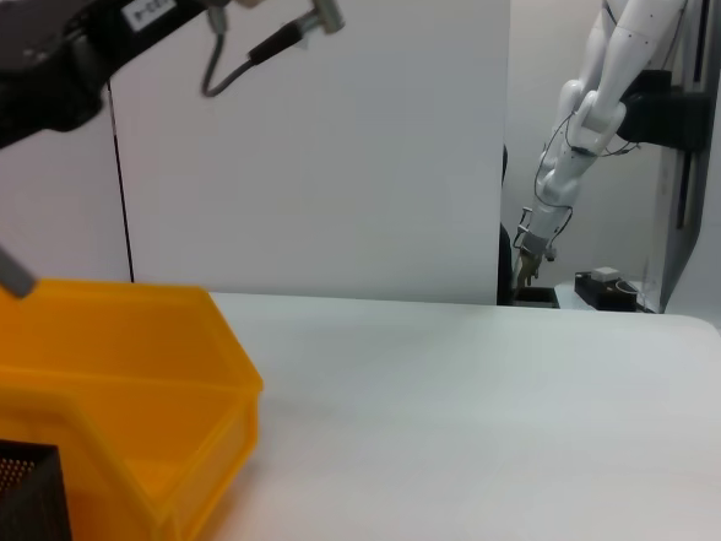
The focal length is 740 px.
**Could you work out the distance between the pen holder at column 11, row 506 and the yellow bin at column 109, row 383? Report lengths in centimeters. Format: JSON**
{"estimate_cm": 20.4}

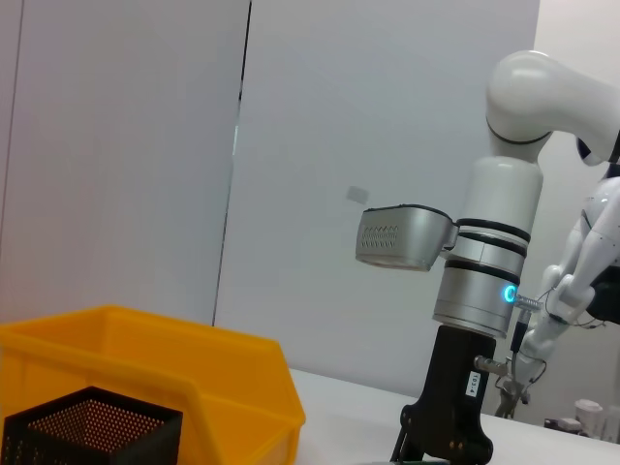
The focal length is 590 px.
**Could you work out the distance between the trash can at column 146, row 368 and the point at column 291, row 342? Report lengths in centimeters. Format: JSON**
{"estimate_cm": 48.1}

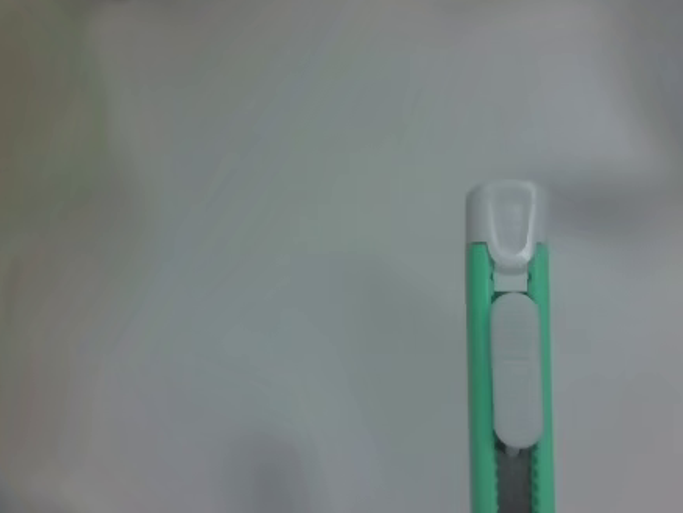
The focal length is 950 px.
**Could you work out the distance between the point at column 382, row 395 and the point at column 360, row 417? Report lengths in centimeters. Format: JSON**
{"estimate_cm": 0.8}

